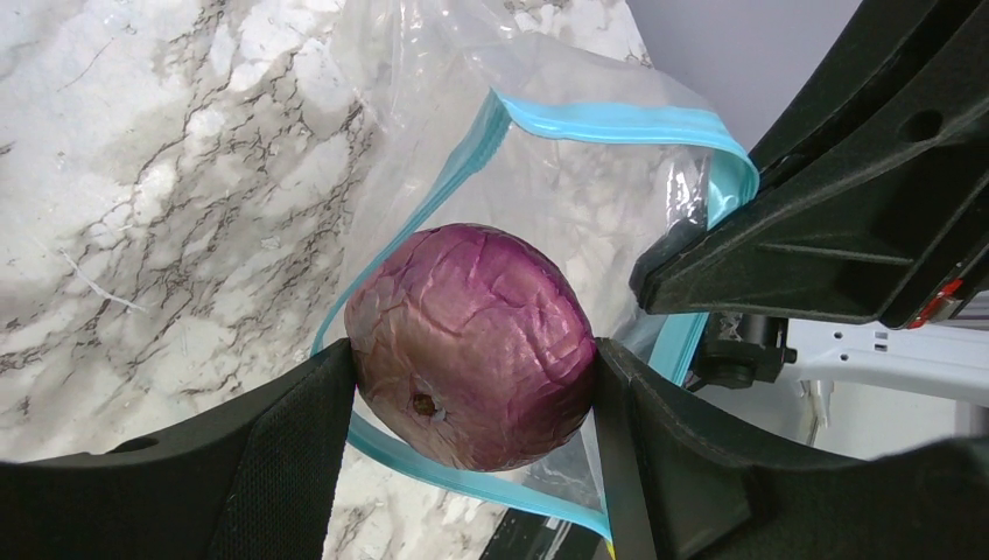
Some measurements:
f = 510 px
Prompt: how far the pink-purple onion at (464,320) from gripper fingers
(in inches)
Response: 1.4

